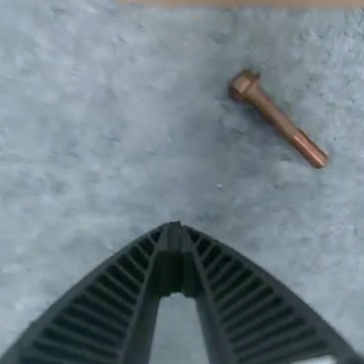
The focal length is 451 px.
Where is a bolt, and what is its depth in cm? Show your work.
Location: (279, 119)
Endpoints: (236, 75), (325, 166)
Size in pixels = sqrt((325 - 236)^2 + (166 - 75)^2) = 127 px
Real size: about 7.6 cm
Distance from the camera = focal length * real size / size in pixels = 451 * 7.6 / 127 = 27.0 cm
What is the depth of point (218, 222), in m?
0.257
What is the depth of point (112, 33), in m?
0.250
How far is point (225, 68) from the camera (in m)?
0.265
